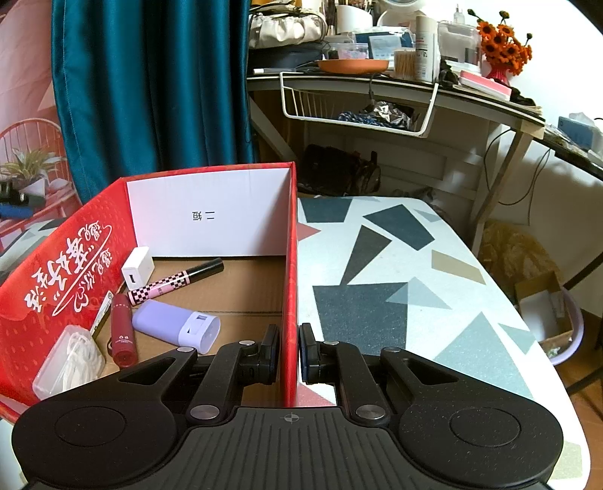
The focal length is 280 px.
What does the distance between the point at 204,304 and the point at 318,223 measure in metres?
0.237

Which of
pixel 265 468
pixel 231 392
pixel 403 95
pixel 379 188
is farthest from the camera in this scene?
pixel 379 188

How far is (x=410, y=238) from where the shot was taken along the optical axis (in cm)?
41.6

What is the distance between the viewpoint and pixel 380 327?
0.900 feet

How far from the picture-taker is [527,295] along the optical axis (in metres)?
0.631

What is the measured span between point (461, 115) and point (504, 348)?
912mm

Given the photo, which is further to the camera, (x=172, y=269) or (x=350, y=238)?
(x=350, y=238)

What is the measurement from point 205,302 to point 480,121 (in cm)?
105.4

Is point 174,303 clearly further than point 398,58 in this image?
No

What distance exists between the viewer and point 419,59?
1.306 ft

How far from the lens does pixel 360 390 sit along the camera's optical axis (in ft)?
0.208

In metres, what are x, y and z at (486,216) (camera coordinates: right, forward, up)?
(0.619, 0.732, 0.150)

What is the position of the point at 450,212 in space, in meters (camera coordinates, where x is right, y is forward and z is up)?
(0.647, 1.009, 0.212)

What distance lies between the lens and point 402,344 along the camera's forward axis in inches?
10.09

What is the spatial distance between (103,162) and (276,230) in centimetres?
45.8

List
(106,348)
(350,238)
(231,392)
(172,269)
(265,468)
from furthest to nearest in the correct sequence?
(350,238) → (172,269) → (106,348) → (231,392) → (265,468)

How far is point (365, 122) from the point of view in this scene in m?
0.540

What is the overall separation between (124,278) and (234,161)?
454 millimetres

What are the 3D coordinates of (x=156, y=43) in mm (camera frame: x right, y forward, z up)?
(-269, 382, 438)

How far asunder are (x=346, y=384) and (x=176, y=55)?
594 millimetres

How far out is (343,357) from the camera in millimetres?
84

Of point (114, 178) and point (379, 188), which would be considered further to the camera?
point (379, 188)

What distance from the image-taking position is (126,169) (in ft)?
1.608
